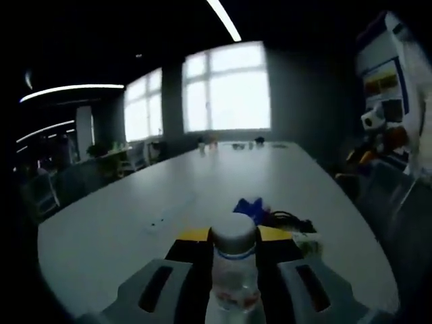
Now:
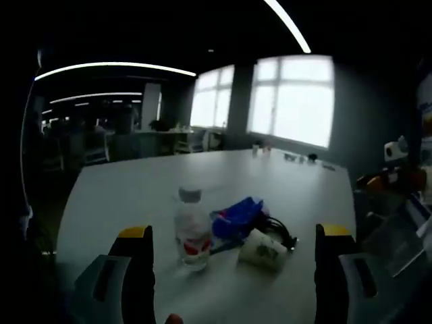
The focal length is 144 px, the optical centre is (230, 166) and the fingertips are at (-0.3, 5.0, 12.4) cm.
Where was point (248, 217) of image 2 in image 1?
[256, 221]
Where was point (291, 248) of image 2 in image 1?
[314, 231]
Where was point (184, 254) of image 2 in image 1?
[231, 307]
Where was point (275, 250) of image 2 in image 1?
[313, 240]
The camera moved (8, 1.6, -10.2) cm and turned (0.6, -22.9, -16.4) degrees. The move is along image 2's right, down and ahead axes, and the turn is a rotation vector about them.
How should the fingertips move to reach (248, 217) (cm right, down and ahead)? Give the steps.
Same point in image 1: (256, 221)
Lens distortion: small
Without the rotation = (256, 221) rotated by (-0.6, 22.9, 16.4) degrees = (302, 246)
Disparity in x = 302 - 248 = 54 px
Pixels from centre = 302 - 230 = 72 px
Depth = (focal length * move right - pixels from centre * move ahead) / disparity = (144 * 8 - 72 * (-10.2)) / 54 = (1152 - (-734.4)) / 54 = 1886.4 / 54 = 34.9 cm
Right of the camera: about 4.5 cm
Down from the camera: about 13.1 cm
Offset = (right, down, depth) - fingertips = (4.5, 13.1, 34.9) - (-0.3, 5.0, 12.4) = (4.8, 8.1, 22.5) cm
Between the fingers? no
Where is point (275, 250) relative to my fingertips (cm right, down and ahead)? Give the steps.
Same point in image 1: (313, 240)
Lens distortion: too large to triangulate
Depth by eye: about 23.1 cm
Right of the camera: about 8.5 cm
Down from the camera: about 16.0 cm
Offset = (right, down, depth) - fingertips = (8.5, 16.0, 23.1) - (-0.3, 5.0, 12.4) = (8.8, 11.0, 10.7) cm
Between the fingers? no
